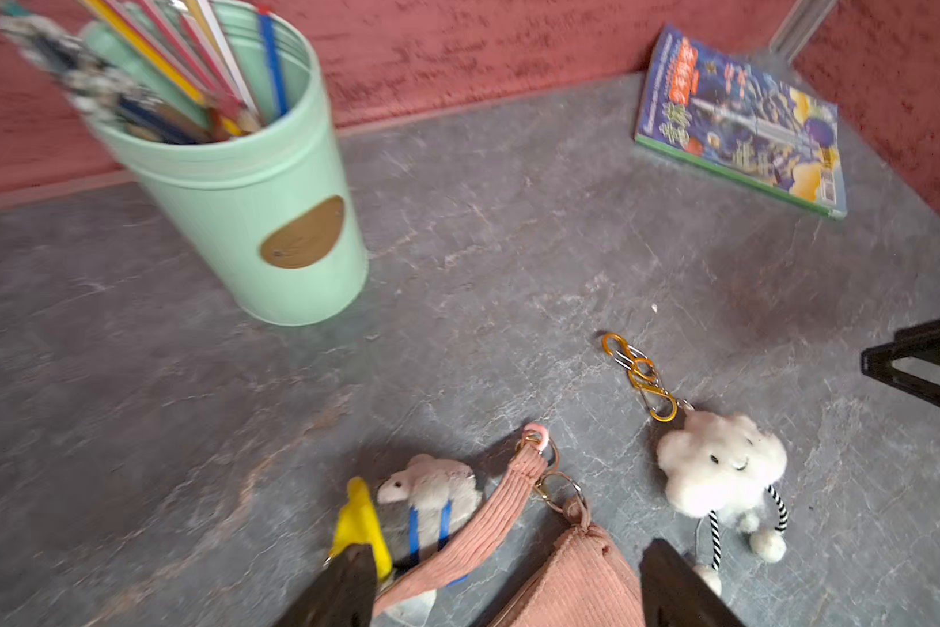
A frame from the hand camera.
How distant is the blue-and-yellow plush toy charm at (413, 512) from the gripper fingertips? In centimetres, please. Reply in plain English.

Straight-line range from the fingertips to the blue-and-yellow plush toy charm at (413, 512): 13.7 centimetres.

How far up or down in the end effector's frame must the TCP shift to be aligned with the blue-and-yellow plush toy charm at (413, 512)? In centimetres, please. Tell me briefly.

Move the gripper 9.0 centimetres down.

